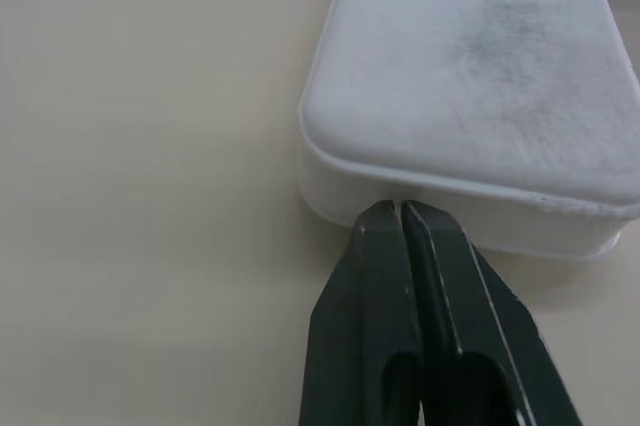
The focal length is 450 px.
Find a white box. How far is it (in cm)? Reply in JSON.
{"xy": [474, 90], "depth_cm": 10.3}
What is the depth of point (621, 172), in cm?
9.2
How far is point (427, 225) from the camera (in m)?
0.07
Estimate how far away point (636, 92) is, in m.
0.11
